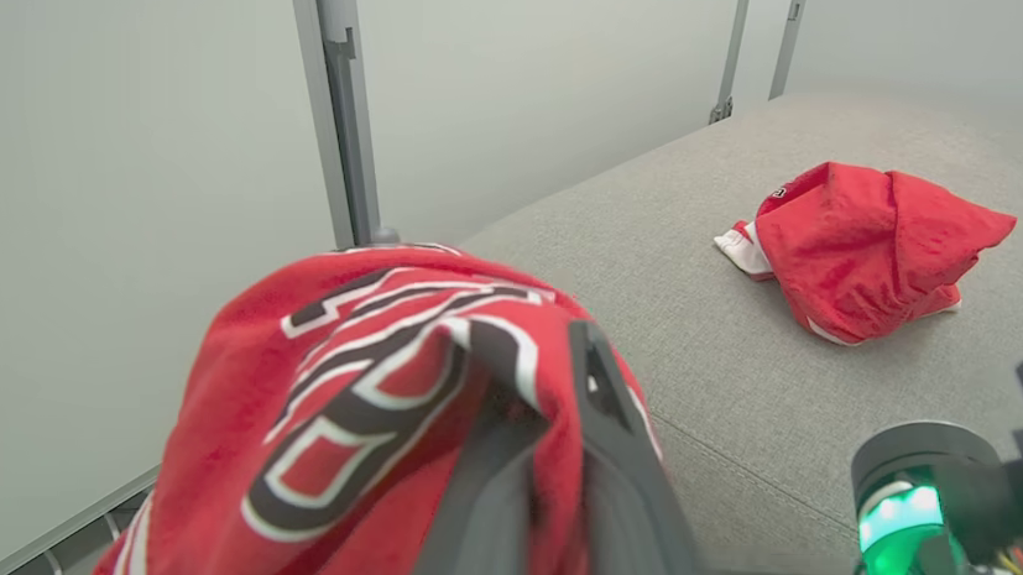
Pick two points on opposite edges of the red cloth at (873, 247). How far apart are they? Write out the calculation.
Actual span ≈ 12.9 cm
Edges: (835, 340), (904, 173)
Apparent span = √((904 - 835)² + (340 - 173)²) = 181 px
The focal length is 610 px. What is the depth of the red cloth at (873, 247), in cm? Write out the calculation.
Depth = focal length · actual span / apparent span = 610 · 12.9 / 181 = 43.5 cm
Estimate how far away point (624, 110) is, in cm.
121.5
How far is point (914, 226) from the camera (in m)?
0.398
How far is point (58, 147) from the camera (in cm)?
49.9
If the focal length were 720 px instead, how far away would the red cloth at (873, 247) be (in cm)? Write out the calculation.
Depth = focal length · actual span / apparent span = 720 · 12.9 / 181 = 51.3 cm
